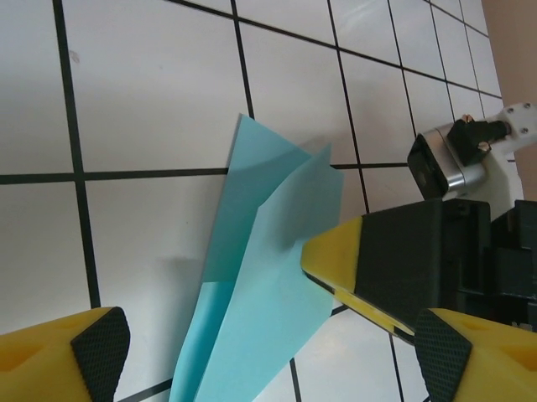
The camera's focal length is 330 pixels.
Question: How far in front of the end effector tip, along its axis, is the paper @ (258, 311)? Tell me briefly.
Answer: 72 mm or so.

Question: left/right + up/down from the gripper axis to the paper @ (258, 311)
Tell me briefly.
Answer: Move the gripper 7 mm left and 67 mm down.

